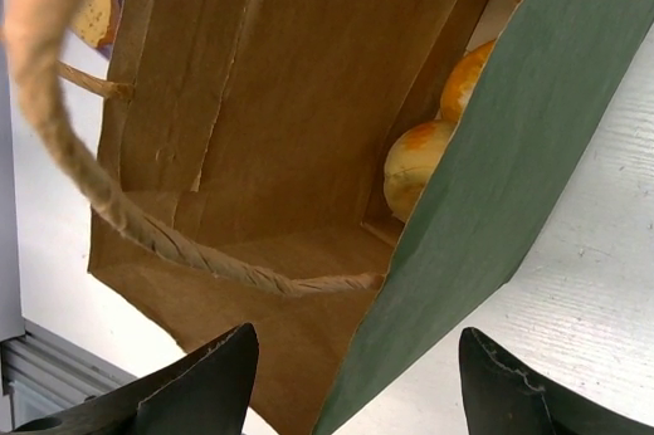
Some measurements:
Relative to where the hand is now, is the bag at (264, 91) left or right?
Left

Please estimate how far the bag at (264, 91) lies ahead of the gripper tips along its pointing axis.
123 millimeters

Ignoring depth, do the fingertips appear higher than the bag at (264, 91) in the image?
No

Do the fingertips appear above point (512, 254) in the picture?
No

